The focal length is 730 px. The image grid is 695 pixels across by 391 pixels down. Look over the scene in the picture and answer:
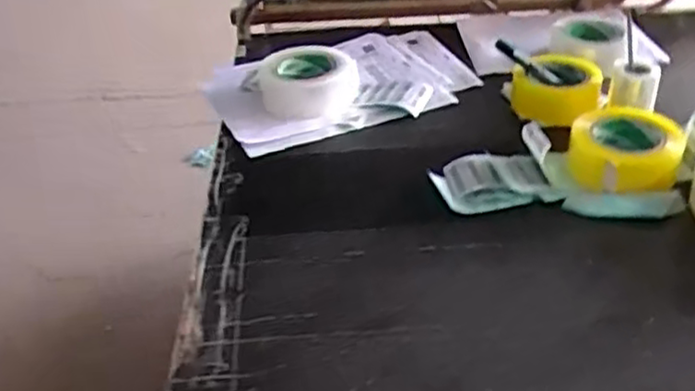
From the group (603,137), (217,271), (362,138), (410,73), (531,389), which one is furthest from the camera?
(410,73)

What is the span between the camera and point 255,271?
0.733 metres

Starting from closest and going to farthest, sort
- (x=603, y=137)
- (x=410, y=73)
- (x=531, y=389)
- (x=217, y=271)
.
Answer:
(x=531, y=389)
(x=217, y=271)
(x=603, y=137)
(x=410, y=73)

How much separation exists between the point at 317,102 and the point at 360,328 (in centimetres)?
41.3

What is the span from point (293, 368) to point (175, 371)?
101 millimetres

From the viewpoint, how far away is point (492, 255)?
0.703 m

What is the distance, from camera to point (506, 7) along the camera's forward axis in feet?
3.939

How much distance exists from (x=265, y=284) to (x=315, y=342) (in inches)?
3.76

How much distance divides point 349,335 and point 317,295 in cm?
6.0

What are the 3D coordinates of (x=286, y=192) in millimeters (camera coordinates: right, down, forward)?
(-72, -4, 870)

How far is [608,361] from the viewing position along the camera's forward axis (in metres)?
0.602

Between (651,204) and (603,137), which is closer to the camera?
(651,204)

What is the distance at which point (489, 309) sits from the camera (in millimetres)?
645

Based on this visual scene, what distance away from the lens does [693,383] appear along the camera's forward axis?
1.884 feet

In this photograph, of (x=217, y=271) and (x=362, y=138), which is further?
(x=362, y=138)

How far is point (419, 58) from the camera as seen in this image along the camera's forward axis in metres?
1.089

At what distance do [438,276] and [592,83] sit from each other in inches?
14.90

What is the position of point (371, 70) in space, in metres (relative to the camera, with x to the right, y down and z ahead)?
(0.036, -0.184, 1.069)

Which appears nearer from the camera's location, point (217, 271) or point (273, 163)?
point (217, 271)

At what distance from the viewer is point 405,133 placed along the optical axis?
3.033ft

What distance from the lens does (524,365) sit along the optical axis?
1.962 feet

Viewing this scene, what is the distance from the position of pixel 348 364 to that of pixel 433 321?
86 millimetres

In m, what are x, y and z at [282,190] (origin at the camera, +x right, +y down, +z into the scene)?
(-0.076, -0.006, 0.869)
